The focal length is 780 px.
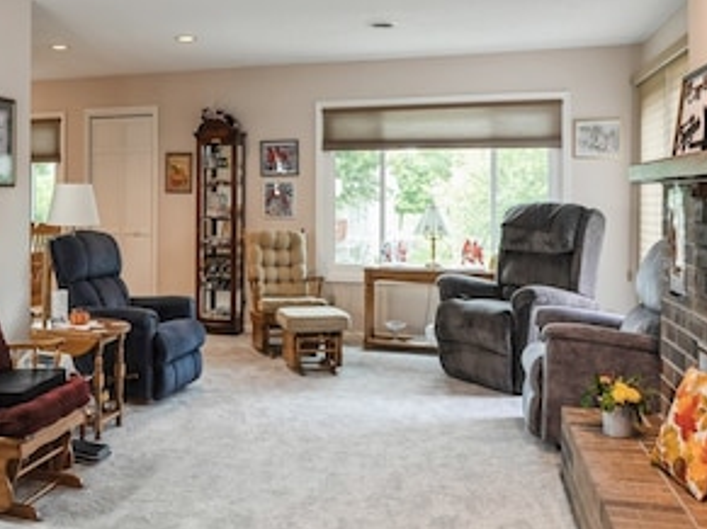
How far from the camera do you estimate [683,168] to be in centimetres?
280

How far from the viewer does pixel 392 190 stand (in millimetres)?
6887

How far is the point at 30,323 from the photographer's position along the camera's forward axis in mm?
4390

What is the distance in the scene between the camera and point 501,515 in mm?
3298

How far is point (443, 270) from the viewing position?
20.7 feet

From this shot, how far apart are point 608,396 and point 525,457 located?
37.4 inches

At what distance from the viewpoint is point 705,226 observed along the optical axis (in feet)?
9.45

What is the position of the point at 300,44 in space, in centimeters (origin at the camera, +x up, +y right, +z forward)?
(169, -42, 592)

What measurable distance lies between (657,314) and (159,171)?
15.0 feet

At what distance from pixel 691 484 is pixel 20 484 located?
2.48 m

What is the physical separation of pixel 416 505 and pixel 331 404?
156 cm

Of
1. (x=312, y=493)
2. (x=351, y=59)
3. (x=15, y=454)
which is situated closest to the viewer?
(x=15, y=454)

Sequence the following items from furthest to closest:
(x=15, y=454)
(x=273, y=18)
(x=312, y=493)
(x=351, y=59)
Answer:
(x=351, y=59) → (x=273, y=18) → (x=312, y=493) → (x=15, y=454)

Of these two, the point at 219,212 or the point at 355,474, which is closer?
the point at 355,474

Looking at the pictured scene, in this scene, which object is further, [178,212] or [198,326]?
[178,212]

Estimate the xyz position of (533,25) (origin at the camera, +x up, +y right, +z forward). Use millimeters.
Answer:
(1618, 1158, 5493)

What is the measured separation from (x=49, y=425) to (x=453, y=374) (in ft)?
10.4

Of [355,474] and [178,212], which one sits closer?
[355,474]

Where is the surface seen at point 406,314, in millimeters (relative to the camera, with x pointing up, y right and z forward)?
(-397, 394, 6829)

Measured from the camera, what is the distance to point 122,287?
5192mm

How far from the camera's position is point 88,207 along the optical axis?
467 centimetres

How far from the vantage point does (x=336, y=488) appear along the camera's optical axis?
345 cm

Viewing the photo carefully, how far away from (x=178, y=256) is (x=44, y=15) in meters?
2.91
